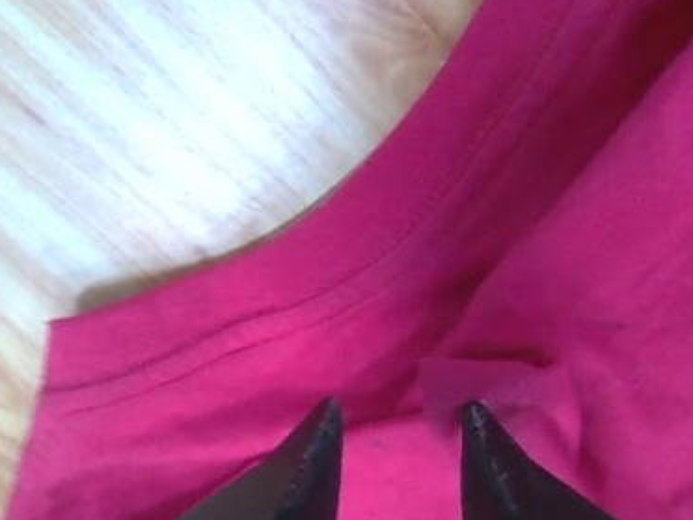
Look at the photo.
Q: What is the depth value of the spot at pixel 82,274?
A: Measured from the camera, the spot at pixel 82,274 is 6.9 inches away.
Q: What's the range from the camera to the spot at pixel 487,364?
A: The spot at pixel 487,364 is at a depth of 6.2 inches.
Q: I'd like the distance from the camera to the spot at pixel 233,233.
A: The estimated depth of the spot at pixel 233,233 from the camera is 6.5 inches.
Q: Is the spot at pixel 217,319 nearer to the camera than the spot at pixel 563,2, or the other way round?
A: For the spot at pixel 563,2 versus the spot at pixel 217,319, closer to the camera is the spot at pixel 563,2.
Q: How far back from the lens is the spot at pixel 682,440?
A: Seen from the camera, the spot at pixel 682,440 lies at a depth of 6.4 inches.
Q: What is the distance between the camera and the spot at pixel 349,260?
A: The distance between the lens and the spot at pixel 349,260 is 6.1 inches.
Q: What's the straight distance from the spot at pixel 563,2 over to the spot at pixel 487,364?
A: Between the spot at pixel 563,2 and the spot at pixel 487,364, the distance is 2.9 inches.
